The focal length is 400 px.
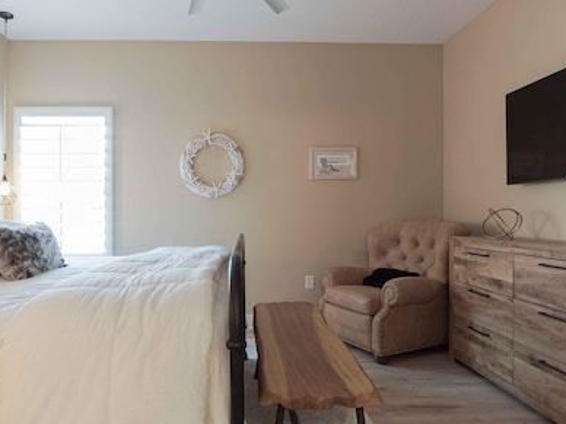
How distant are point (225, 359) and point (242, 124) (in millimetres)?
2956

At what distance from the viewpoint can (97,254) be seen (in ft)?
12.0

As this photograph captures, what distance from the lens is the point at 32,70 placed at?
12.0 ft

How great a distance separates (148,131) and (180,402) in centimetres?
312

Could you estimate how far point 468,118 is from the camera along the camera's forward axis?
3.78 meters

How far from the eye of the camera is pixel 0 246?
1928 mm

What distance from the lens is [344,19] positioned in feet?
11.6

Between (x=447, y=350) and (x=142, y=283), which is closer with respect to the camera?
(x=142, y=283)

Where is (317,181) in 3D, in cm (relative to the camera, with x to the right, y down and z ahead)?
(31, -30, 397)

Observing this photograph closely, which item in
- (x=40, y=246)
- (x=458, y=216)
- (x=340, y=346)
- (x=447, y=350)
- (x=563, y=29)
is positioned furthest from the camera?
(x=458, y=216)

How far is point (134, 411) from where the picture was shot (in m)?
1.13

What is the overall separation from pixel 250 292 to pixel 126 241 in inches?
51.3

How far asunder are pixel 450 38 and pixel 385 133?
3.48ft

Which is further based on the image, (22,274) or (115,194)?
(115,194)

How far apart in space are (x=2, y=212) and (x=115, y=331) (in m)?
3.24

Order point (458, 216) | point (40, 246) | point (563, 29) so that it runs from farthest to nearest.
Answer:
point (458, 216) → point (563, 29) → point (40, 246)

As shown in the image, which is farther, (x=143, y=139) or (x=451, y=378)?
(x=143, y=139)

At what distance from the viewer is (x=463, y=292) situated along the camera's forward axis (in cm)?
297

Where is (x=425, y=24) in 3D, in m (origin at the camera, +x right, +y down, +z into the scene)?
(1.23, -1.65, 3.69)

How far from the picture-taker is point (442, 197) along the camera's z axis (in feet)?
13.7

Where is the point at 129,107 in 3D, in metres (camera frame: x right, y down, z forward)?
(-1.49, -1.01, 3.76)

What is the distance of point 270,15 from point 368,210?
199 centimetres

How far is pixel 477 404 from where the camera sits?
243 cm
